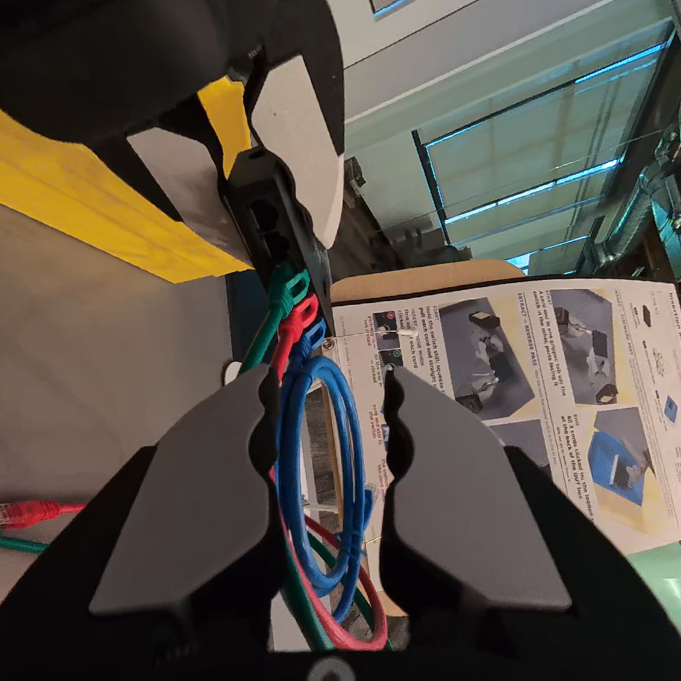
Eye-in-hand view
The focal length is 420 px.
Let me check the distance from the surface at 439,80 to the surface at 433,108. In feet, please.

1.2 feet

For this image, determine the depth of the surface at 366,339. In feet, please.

1.4 feet

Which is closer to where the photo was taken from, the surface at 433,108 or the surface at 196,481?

the surface at 196,481

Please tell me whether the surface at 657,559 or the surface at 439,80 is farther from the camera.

the surface at 657,559

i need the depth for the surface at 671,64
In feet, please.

12.5 feet

